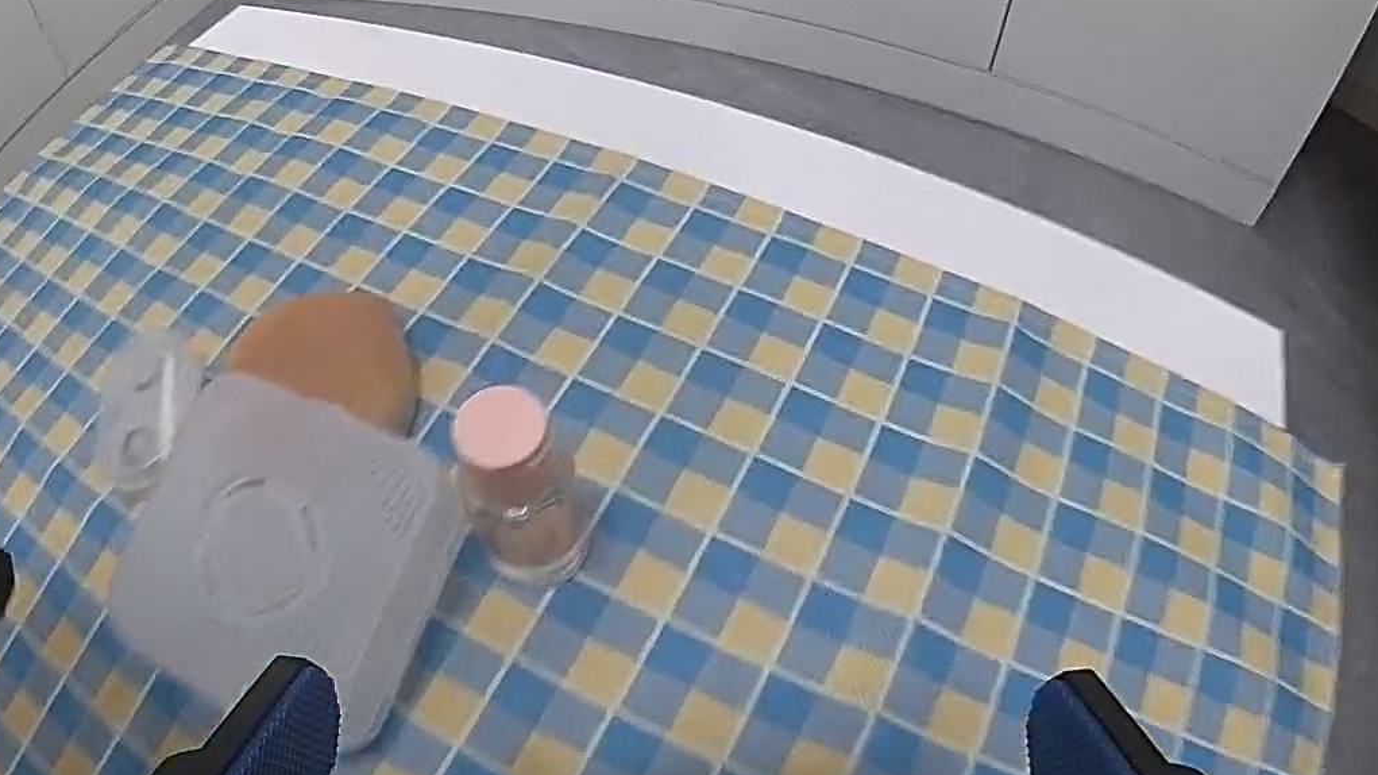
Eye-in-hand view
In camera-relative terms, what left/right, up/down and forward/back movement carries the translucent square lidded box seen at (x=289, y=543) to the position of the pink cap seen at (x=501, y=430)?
right by 56 millimeters, up by 27 millimeters, back by 13 millimeters
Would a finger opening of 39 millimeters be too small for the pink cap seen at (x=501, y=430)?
no
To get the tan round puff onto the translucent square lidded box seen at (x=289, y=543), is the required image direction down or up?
down
